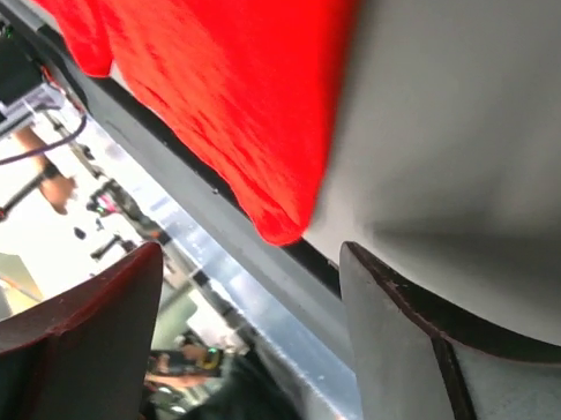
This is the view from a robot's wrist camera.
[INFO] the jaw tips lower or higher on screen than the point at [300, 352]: higher
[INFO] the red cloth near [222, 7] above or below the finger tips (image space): above
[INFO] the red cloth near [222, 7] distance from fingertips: 7.5 cm
